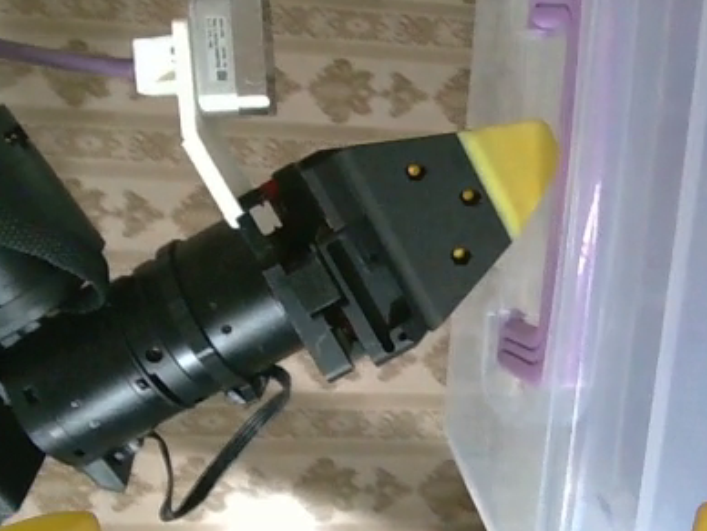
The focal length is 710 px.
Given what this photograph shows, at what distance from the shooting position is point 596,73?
0.166m

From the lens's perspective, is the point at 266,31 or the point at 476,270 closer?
the point at 476,270

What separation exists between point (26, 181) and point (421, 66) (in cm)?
59.3

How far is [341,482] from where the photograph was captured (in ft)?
2.483

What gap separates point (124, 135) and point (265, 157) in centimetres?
14.3

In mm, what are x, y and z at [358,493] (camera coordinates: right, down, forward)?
(5, 243, 758)

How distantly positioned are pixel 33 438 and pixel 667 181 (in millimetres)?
217

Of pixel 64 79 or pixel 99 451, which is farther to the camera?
pixel 64 79

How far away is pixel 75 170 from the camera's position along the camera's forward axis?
2.409 feet

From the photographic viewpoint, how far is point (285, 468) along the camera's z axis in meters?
0.752

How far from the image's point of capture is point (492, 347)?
0.250 metres

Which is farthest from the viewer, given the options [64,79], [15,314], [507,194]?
[64,79]

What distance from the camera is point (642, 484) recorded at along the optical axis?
0.178 metres

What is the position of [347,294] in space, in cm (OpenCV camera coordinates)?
(-0.2, 0.9, 21.2)

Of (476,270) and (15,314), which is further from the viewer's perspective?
(15,314)

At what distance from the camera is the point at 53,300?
0.780 ft

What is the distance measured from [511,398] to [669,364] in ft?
0.225

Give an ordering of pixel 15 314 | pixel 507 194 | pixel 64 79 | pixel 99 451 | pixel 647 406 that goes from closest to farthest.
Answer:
pixel 647 406 < pixel 507 194 < pixel 15 314 < pixel 99 451 < pixel 64 79

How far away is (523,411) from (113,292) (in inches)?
5.70

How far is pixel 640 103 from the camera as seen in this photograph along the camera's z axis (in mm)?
163

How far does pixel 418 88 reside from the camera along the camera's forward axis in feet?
2.512

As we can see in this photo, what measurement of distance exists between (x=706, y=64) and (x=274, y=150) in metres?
0.621

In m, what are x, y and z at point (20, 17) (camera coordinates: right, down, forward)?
(-0.334, -0.250, 0.730)
